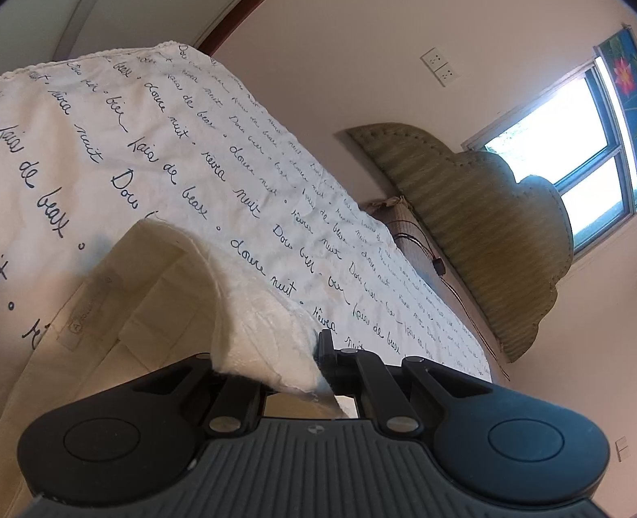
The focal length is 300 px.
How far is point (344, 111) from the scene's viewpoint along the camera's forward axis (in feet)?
3.885

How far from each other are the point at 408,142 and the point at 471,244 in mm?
619

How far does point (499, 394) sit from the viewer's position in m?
0.065

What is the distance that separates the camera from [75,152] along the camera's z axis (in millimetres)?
158

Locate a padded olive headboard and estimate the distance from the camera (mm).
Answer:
(500,220), 1306 mm

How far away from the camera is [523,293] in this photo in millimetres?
1515

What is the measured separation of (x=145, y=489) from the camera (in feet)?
0.115

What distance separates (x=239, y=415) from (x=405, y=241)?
105.0 centimetres

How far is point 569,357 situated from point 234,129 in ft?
7.933

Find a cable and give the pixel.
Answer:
(435, 265)

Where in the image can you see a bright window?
[562,155]

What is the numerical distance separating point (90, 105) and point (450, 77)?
1.302 meters

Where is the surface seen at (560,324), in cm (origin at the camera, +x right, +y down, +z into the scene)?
(174.9, 45.9, 162.8)

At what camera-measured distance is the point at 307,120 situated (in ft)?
4.028

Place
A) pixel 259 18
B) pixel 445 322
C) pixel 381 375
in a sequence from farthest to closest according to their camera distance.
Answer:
pixel 259 18
pixel 445 322
pixel 381 375

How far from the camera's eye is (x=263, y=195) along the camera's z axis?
0.351 meters

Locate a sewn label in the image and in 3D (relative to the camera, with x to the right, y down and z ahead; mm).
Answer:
(79, 326), at (-134, 36, 127)

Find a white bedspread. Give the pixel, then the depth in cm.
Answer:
(196, 155), 28.5 cm

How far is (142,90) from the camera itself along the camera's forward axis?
0.250 meters

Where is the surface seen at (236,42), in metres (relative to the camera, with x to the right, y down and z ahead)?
(-0.352, -0.947, 1.041)

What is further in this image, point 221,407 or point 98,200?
point 98,200

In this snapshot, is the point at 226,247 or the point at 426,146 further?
the point at 426,146
